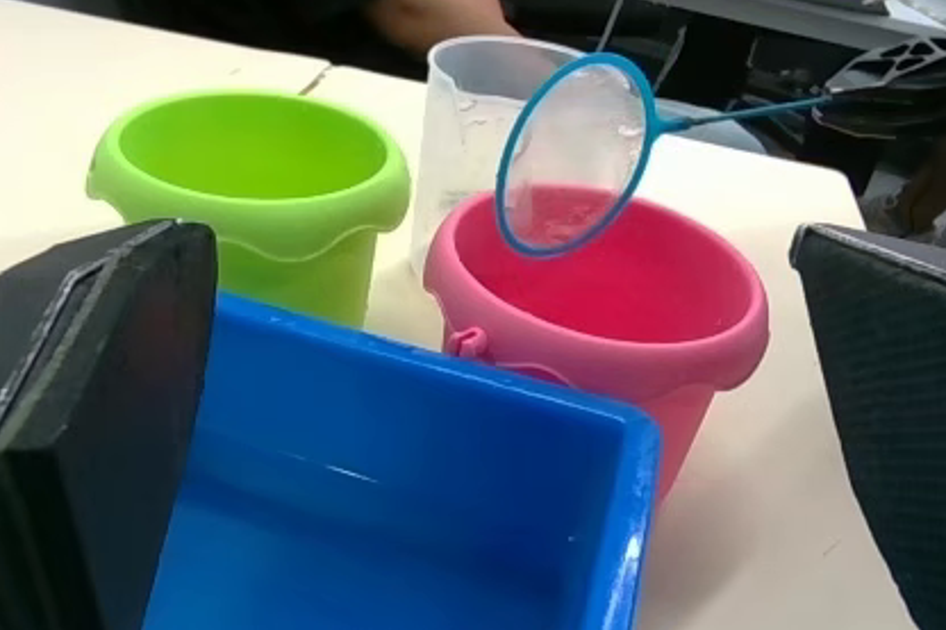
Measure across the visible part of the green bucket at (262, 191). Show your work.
Real size: about 10.8 cm
Edges: (102, 138), (383, 231)
Size in the image = sqrt((383 - 102)^2 + (231 - 138)^2) = 296 px
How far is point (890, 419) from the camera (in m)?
0.080
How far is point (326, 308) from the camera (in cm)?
33.3
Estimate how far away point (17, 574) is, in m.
0.060
